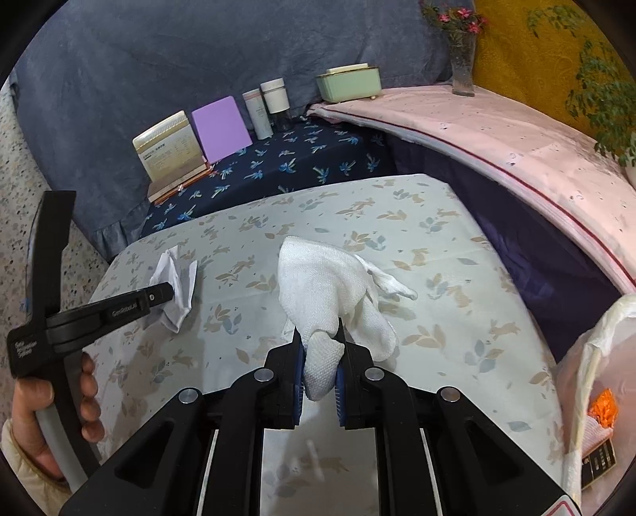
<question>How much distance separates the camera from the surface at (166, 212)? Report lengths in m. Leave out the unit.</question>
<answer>0.540</answer>
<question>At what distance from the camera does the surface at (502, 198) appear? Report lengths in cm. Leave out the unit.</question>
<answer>38.4</answer>
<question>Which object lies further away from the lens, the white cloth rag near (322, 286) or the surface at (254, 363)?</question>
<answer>surface at (254, 363)</answer>
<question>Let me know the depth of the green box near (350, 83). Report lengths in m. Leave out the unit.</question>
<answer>0.601</answer>
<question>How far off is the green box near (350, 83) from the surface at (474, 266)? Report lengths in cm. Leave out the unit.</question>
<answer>69.6</answer>
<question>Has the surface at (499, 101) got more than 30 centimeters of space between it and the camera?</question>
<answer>yes</answer>
